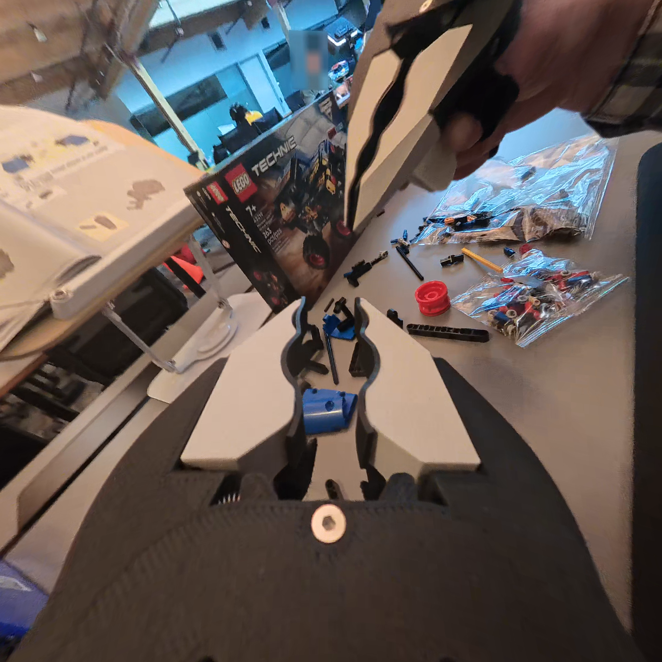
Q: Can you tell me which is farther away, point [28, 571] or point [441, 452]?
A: point [28, 571]
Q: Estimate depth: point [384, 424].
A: around 7.1 cm
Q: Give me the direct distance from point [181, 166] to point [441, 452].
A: around 50.0 cm
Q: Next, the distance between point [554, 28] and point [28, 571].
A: around 61.6 cm
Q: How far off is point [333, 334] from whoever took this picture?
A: around 32.3 cm
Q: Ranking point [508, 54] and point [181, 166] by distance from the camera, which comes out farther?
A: point [181, 166]
